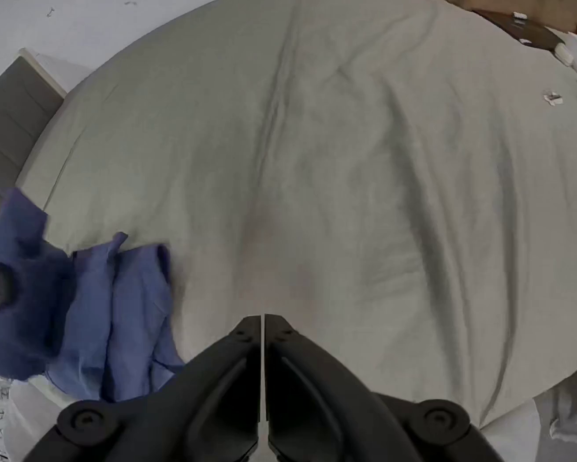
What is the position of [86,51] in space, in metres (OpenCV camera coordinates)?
(-0.884, -0.798, 0.663)

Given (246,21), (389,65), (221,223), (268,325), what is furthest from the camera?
(246,21)

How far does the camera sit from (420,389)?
13.1 centimetres

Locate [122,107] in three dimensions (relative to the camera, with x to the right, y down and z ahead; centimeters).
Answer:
(-33.7, -25.5, 39.6)

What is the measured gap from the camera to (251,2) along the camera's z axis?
0.493 metres

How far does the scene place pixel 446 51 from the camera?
24.6cm

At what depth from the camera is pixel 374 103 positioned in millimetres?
232

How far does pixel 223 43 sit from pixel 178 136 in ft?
0.884

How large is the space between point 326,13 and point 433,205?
42.9cm

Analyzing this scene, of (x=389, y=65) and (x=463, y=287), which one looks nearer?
(x=463, y=287)

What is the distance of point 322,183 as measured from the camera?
8.24 inches

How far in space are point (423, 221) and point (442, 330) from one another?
0.080 metres

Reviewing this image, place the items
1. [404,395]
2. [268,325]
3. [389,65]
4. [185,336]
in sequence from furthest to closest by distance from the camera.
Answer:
[389,65] → [185,336] → [404,395] → [268,325]

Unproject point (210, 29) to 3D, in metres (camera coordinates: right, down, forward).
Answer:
(-0.177, -0.492, 0.458)

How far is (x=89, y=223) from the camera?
271mm

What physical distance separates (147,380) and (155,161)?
0.823 ft

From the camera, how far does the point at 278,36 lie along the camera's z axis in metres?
0.346

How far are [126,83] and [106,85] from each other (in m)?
0.162

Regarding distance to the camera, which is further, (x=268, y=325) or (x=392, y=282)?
(x=392, y=282)

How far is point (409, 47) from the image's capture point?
262mm

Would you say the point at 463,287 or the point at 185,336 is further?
the point at 185,336

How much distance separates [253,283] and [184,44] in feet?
1.967

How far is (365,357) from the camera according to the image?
5.89 inches
